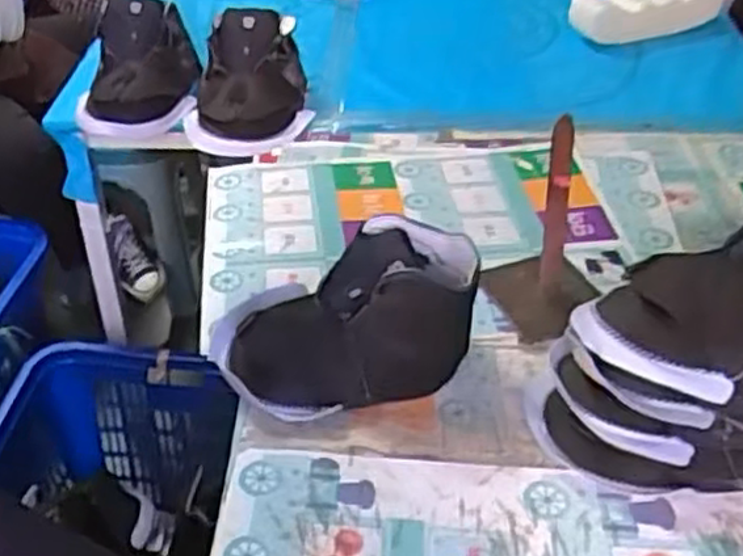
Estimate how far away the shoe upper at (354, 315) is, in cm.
92.7
